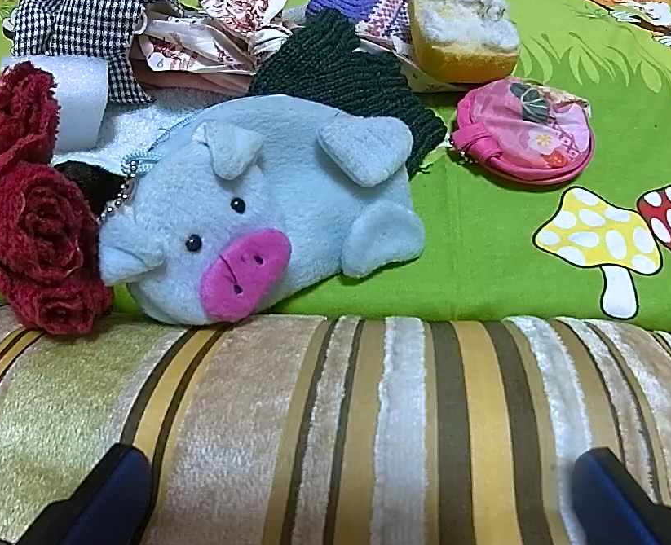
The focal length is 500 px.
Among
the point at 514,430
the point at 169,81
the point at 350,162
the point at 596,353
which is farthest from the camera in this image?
the point at 169,81

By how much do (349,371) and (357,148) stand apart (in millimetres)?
88

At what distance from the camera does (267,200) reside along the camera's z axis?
0.171 metres

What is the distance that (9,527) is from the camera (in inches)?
3.59

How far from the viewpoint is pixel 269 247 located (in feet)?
0.548

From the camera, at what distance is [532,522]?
0.094 m

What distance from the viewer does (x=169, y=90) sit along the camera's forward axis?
0.258 meters

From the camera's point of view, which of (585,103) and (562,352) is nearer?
(562,352)

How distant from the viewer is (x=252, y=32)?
0.209 meters

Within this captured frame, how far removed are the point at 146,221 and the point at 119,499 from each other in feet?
0.284

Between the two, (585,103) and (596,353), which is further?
(585,103)

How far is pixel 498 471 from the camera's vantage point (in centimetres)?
10.5

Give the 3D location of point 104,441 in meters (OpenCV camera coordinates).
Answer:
(-0.060, 0.042, 0.114)

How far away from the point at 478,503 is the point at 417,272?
4.62 inches

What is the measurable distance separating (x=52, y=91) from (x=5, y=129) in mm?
20

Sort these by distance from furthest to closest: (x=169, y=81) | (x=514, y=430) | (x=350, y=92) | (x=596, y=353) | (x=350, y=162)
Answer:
(x=169, y=81) → (x=350, y=92) → (x=350, y=162) → (x=596, y=353) → (x=514, y=430)

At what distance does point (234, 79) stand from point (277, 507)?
0.653 feet

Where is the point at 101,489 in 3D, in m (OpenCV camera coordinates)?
(-0.047, 0.042, 0.085)

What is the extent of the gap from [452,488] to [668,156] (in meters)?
0.249

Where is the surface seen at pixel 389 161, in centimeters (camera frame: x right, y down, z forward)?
(2.0, -4.3, 18.9)

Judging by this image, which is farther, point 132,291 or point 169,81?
point 169,81

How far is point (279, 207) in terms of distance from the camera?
176 millimetres

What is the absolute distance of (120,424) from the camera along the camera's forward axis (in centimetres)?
11.9
